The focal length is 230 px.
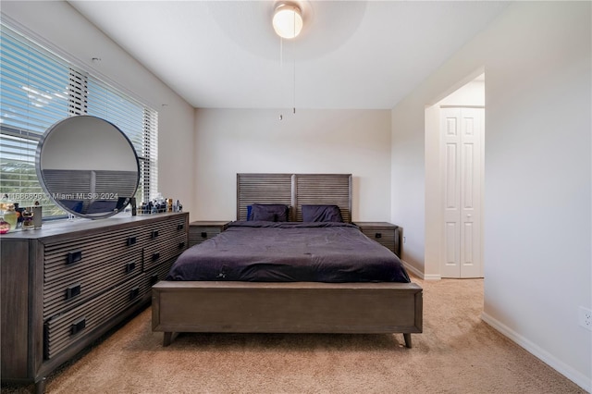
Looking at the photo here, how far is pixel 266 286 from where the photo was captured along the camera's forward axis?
5.59ft

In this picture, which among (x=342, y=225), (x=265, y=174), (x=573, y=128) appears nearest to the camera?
(x=573, y=128)

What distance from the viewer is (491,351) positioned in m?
1.68

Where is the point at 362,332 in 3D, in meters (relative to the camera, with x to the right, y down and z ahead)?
(0.47, 0.97, 1.67)

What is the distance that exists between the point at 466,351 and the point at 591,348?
2.07 ft

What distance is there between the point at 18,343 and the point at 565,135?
338 cm

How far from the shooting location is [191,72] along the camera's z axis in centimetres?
286

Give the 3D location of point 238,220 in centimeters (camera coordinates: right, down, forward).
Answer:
(-98, 40, 394)

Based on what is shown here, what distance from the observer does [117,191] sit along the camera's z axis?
224cm

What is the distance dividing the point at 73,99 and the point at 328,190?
10.5 ft

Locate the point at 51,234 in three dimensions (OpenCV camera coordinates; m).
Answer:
(-1.39, 0.21, 1.32)

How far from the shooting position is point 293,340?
1795 mm

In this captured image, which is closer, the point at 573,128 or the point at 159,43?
the point at 573,128

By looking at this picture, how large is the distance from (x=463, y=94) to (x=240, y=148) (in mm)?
3330

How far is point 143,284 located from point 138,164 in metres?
1.21

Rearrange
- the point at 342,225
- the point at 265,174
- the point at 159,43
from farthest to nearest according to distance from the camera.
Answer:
the point at 265,174 > the point at 342,225 > the point at 159,43

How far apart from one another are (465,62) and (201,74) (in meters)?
2.93

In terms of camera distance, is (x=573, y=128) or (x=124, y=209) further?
(x=124, y=209)

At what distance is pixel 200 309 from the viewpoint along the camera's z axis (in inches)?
66.3

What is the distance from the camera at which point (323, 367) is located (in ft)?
5.00

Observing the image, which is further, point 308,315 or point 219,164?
point 219,164

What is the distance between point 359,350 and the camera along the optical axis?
1.70m

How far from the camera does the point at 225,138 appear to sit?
4.05 meters
